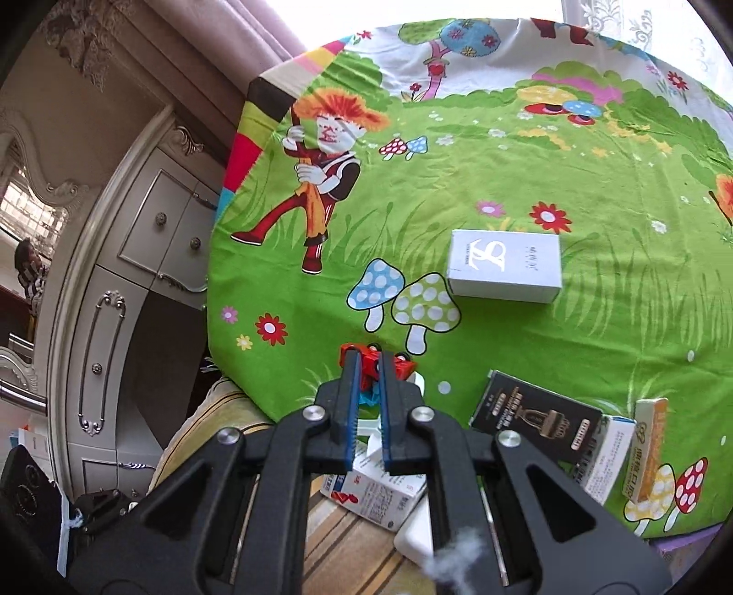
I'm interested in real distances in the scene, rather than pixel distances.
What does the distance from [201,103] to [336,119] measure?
0.350 meters

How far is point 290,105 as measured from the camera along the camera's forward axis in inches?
12.76

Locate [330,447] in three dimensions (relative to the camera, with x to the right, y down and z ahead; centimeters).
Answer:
(-1.2, 4.9, 7.4)

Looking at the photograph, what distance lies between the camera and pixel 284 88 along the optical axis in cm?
31.8

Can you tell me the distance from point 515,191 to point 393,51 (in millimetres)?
369

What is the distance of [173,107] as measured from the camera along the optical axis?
40.8cm

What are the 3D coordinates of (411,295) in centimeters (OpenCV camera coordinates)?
(3.8, 1.1, 26.7)

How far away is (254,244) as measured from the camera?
31.9 centimetres

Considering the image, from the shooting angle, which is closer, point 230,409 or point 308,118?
point 230,409

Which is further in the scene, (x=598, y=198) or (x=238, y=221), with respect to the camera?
(x=238, y=221)

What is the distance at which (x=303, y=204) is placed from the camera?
1.102 feet

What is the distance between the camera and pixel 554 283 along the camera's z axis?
0.189 meters

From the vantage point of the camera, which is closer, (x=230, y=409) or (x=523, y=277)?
(x=523, y=277)

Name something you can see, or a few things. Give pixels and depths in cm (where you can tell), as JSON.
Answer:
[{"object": "green cartoon-print cloth", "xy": [550, 183], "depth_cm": 25.7}, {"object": "black box", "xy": [536, 419], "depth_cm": 15.7}, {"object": "red toy car", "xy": [403, 364]}, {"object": "white box", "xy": [504, 265], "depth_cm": 21.1}, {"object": "white cabinet", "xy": [138, 274], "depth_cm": 47.3}]

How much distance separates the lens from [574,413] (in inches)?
5.78

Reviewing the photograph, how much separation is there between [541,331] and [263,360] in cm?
28.0

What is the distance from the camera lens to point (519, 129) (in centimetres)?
29.3

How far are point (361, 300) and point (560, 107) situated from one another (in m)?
0.397
